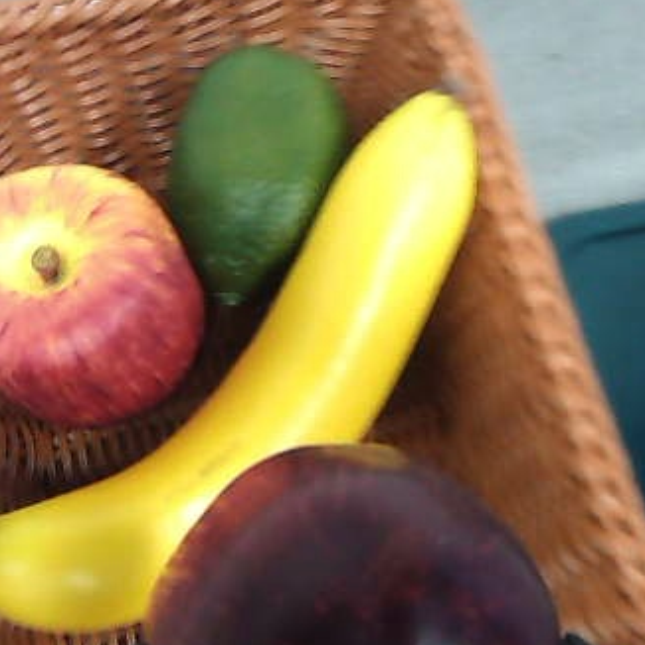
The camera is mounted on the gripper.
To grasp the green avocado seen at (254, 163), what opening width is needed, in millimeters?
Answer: 46 millimeters
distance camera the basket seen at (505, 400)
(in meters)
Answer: 0.267 meters
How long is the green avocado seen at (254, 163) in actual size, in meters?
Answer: 0.074 meters
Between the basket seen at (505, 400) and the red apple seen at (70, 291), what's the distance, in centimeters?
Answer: 12.6 centimeters
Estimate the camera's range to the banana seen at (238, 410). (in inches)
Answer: 10.0 inches
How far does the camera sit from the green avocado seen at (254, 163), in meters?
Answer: 0.259 meters
